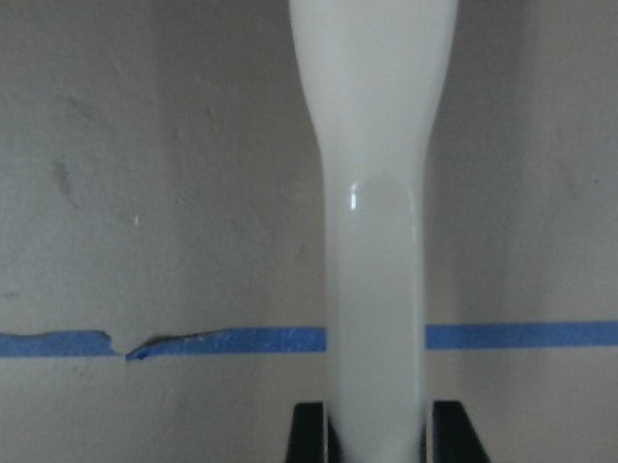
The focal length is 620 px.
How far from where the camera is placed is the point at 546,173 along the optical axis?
196 millimetres

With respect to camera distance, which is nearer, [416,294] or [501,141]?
[416,294]

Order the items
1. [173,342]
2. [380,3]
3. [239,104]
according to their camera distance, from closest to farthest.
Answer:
[380,3] → [239,104] → [173,342]

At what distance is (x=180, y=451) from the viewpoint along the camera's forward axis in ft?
0.76

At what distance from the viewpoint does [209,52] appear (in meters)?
0.18

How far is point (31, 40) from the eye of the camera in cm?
18.4

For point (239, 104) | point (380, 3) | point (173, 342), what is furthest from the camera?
point (173, 342)

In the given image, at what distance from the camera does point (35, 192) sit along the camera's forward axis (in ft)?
0.65

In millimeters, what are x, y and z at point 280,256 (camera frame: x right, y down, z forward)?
(-9, 8, 207)

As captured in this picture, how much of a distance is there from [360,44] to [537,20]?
0.08 meters

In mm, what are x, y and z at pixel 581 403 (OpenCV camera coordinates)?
(101, 64, 226)

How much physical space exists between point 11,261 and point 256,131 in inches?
3.63

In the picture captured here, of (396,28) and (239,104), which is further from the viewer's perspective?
(239,104)

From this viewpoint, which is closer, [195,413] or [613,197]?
[613,197]

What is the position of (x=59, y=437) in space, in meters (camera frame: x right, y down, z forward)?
(-0.091, 0.075, 0.230)

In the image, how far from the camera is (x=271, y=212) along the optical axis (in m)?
0.20

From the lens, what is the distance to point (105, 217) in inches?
7.97

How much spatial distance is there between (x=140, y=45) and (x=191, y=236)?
61 mm

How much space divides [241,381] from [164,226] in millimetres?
63

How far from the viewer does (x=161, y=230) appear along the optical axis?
0.20 metres

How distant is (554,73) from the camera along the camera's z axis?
0.19m

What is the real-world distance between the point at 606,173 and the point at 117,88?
15.7 cm

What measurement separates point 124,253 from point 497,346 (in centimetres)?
13.3
